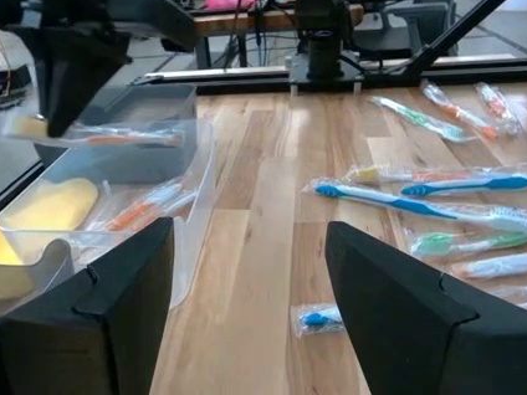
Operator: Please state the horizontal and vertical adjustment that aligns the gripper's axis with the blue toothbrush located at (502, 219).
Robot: 0.225 metres right, 0.091 metres down
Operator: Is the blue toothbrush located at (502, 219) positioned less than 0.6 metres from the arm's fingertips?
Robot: yes
